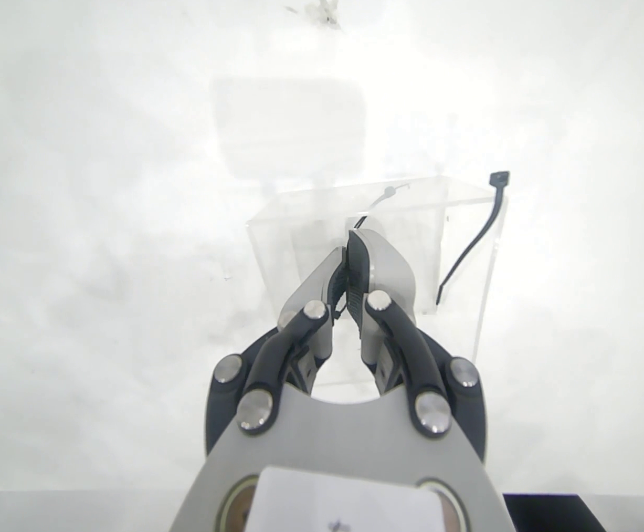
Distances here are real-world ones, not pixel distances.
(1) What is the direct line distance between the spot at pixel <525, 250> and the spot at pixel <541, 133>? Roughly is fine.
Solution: approx. 64 mm
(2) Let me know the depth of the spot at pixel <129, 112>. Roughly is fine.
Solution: approx. 111 mm
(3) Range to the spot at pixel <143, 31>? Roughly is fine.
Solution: approx. 95 mm
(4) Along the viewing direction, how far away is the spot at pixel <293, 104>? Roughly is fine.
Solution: approx. 102 mm
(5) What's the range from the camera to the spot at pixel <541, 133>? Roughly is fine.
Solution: approx. 97 mm
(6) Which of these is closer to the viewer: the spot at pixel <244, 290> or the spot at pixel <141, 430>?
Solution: the spot at pixel <244, 290>
